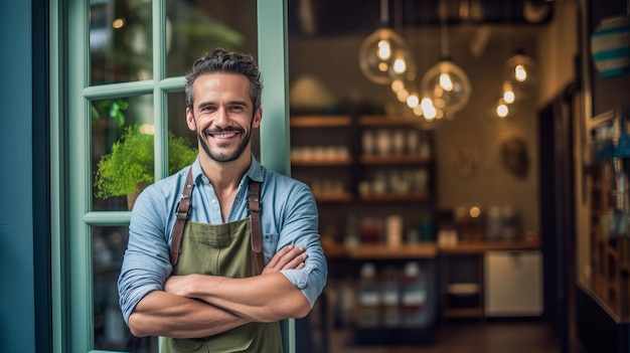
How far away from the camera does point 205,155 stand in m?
1.91

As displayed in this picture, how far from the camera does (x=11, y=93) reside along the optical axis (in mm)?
2365

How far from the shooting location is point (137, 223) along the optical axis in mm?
1896

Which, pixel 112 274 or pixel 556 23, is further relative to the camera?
pixel 556 23

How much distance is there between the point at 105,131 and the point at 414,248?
499cm

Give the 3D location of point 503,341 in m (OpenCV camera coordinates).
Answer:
(1.98, 1.73, 6.83)

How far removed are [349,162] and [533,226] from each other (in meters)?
2.55

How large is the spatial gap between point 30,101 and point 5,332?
0.85 m

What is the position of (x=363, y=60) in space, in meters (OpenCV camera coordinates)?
(0.33, -0.79, 4.46)

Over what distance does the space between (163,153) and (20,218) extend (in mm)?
623

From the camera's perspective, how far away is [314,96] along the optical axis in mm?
8156

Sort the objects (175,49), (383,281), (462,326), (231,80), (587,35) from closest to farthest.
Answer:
(231,80) < (175,49) < (587,35) < (383,281) < (462,326)

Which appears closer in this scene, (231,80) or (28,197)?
(231,80)

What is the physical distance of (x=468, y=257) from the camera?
7855mm

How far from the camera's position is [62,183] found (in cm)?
239

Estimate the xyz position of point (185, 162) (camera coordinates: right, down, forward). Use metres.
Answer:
(-0.43, -0.05, 2.17)

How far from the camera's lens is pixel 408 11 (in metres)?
7.20

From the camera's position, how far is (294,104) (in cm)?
802

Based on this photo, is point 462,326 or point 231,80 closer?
point 231,80

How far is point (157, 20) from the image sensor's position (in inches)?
87.3

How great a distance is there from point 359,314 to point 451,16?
3.30 metres

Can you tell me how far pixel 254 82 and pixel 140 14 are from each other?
681 mm

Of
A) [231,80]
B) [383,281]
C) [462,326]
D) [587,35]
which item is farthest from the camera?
[462,326]
